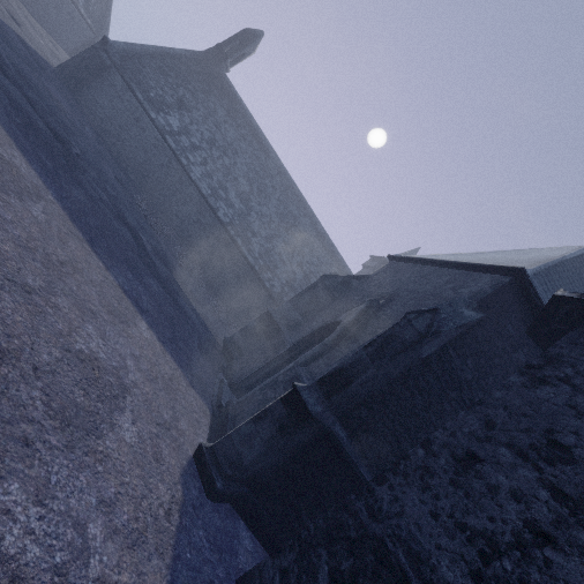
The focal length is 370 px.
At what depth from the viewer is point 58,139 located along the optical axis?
38.1 ft

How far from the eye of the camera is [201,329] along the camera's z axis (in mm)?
13921

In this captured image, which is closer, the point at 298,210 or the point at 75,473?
the point at 75,473

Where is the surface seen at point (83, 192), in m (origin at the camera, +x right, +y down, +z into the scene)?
(-6.18, -2.99, 10.71)

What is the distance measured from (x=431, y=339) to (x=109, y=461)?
577cm

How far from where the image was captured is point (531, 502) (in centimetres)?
441

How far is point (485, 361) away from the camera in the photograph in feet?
27.2

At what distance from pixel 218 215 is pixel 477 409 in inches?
699

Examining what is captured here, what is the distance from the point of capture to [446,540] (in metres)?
4.62

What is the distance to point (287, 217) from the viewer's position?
25877 mm

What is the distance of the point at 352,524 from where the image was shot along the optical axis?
5.62 meters

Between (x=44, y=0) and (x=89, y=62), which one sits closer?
(x=89, y=62)

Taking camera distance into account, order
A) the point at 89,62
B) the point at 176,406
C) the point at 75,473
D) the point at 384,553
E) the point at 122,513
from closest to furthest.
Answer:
the point at 75,473 → the point at 122,513 → the point at 384,553 → the point at 176,406 → the point at 89,62

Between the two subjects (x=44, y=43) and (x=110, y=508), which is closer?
(x=110, y=508)

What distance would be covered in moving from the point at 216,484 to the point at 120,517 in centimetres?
225

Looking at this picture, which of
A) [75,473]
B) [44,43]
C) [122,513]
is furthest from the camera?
[44,43]

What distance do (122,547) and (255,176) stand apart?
910 inches

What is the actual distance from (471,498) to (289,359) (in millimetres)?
7325

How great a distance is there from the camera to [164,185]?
20.6 meters

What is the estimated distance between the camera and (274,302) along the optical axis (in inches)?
873

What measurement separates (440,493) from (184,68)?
1046 inches

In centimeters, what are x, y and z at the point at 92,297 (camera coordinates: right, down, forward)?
(-391, 8, 723)

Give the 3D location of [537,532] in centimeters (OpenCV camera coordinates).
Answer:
(259, 253, 412)
